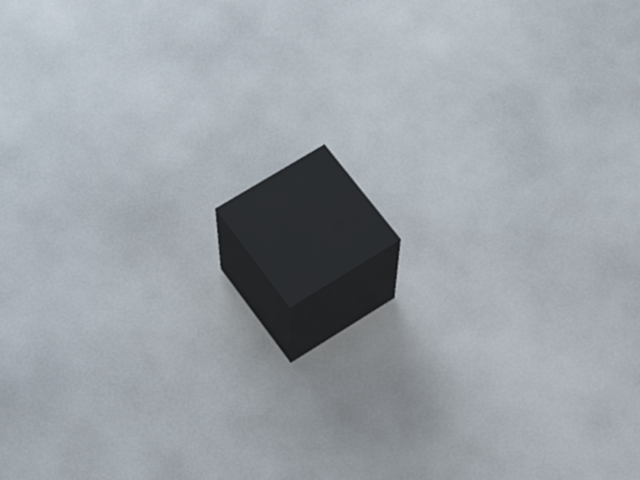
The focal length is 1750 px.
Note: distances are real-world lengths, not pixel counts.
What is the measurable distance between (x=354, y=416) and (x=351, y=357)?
0.023m

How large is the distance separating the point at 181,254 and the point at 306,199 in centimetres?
6.7

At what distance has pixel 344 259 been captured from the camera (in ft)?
1.997

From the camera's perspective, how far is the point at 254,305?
2.110 ft

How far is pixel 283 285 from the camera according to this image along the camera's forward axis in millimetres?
604

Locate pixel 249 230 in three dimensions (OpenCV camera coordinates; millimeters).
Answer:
(-25, -3, 614)

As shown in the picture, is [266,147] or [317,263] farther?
[266,147]

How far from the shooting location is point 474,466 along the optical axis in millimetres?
623

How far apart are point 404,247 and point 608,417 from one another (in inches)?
3.94

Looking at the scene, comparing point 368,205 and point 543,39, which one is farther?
point 543,39

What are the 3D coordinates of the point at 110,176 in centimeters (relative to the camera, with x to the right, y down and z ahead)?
(-8.1, -2.5, 67.8)

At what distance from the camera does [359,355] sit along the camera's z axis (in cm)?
64.3

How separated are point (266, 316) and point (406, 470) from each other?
7.5cm

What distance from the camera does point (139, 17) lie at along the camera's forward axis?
0.713 metres

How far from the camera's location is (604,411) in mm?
634

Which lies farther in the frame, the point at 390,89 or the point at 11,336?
the point at 390,89

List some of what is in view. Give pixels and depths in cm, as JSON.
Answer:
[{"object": "block", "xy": [307, 252], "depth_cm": 61.0}]

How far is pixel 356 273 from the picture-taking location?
612 mm
